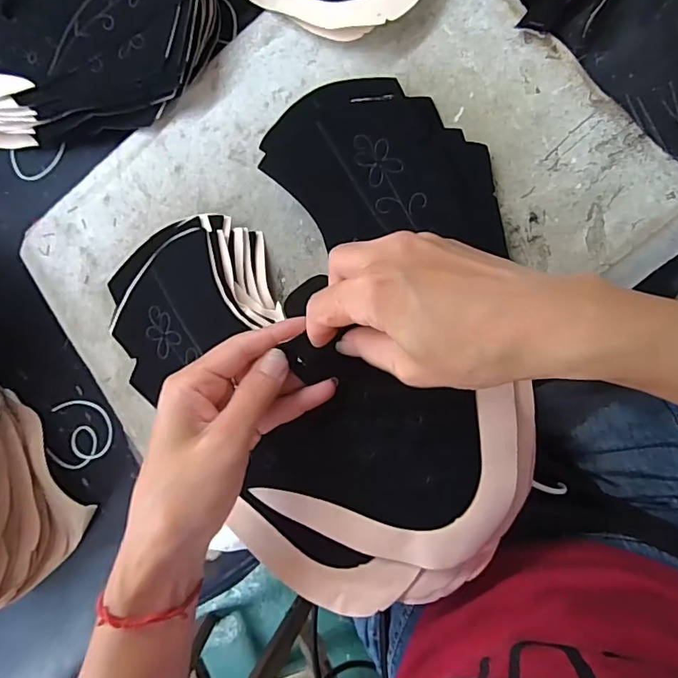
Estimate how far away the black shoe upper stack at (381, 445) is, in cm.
29.9
